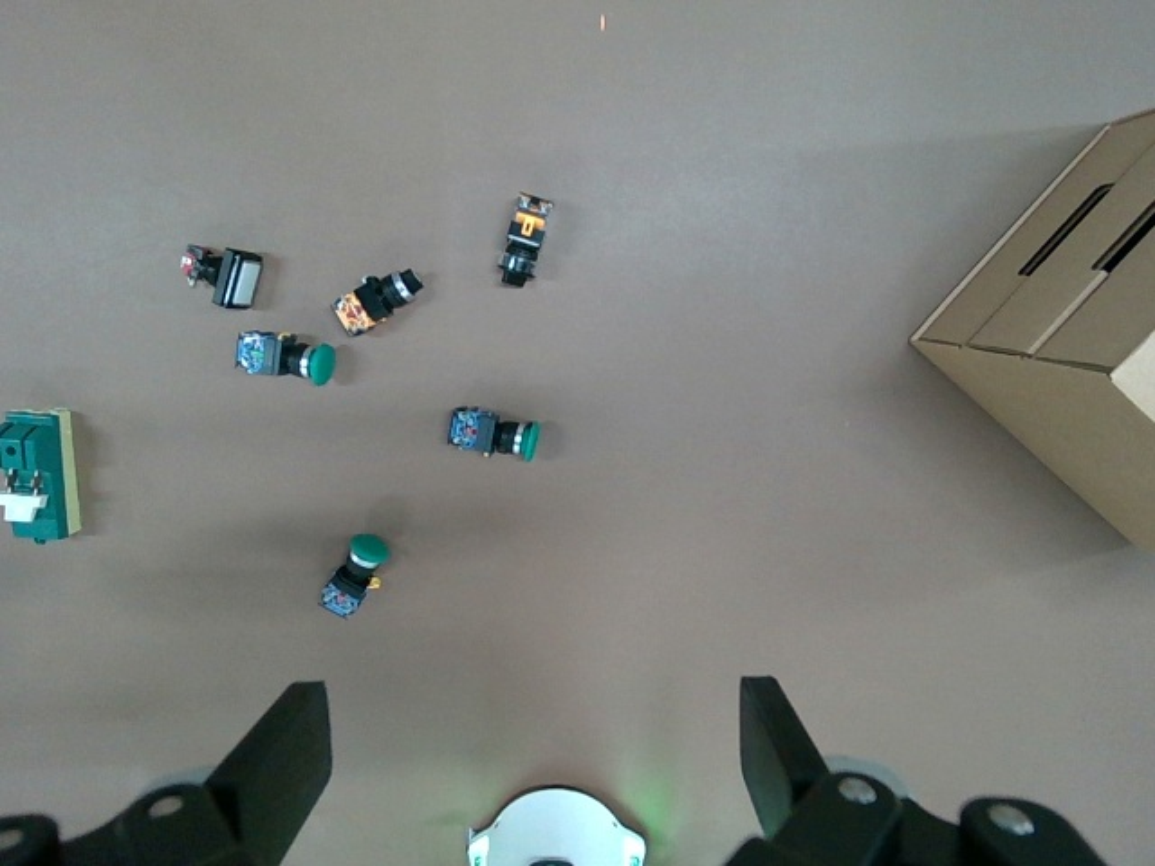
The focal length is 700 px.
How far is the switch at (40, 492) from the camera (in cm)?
65.7
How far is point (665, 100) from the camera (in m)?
0.59
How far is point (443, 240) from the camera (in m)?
0.62
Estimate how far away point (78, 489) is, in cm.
67.1
